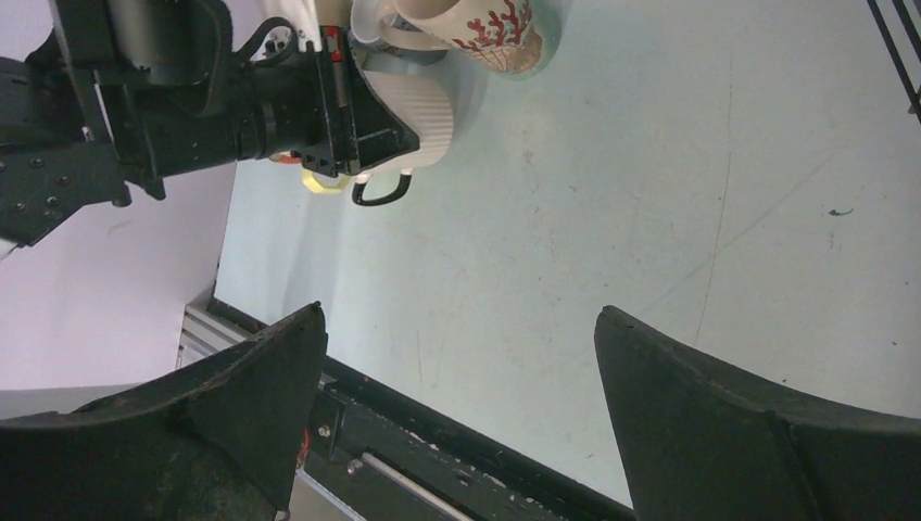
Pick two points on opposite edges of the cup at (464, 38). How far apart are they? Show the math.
Real size ≈ 15.6 cm
Edges: (382, 38), (558, 38)
Size in pixels = 558 − 382 = 176 px
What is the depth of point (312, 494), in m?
0.575
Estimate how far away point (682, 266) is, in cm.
35.6
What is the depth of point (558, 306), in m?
0.410
